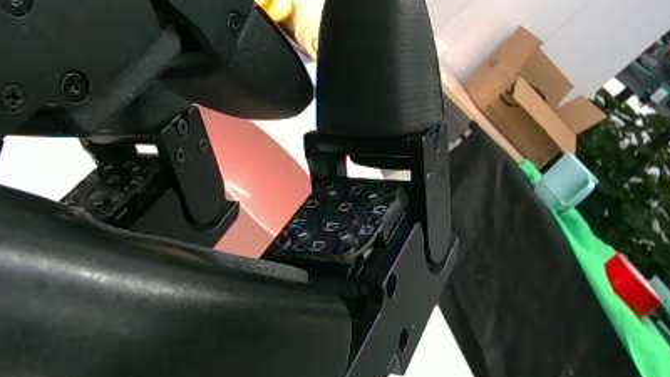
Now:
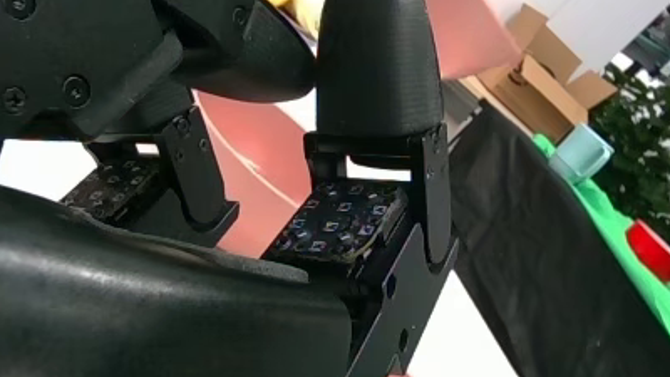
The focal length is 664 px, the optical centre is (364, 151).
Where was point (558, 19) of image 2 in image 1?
[552, 43]
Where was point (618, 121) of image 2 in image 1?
[606, 146]
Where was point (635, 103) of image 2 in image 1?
[624, 129]
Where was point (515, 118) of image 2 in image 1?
[504, 140]
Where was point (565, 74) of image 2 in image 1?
[556, 98]
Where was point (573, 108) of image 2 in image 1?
[562, 132]
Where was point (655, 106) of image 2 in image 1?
[643, 133]
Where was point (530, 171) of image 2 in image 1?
[514, 197]
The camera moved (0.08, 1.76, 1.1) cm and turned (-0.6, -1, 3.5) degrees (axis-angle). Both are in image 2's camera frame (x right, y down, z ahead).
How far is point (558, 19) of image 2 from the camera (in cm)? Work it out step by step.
Same point in image 1: (552, 43)
Lens distortion: small
Without the rotation = (552, 43) rotated by (0.6, 1, -3.5) degrees = (558, 24)
Shift in y = 24 − 19 = 5 px, too small to triangulate
Depth ≈ 259.1 cm
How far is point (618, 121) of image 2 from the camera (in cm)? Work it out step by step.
Same point in image 1: (606, 146)
Lens distortion: small
Without the rotation = (606, 146) rotated by (0.6, 1, -3.5) degrees = (618, 124)
Shift in y = 124 − 121 = 3 px, too small to triangulate
Depth ≈ 418.2 cm
